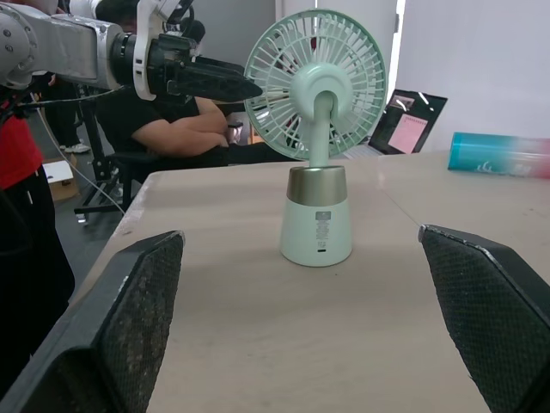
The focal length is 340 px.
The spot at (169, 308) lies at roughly 8.6 cm from the camera.
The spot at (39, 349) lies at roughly 5.5 cm from the camera.
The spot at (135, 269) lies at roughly 7.0 cm from the camera.
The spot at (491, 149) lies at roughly 53.5 cm from the camera.
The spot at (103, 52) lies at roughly 30.8 cm from the camera.
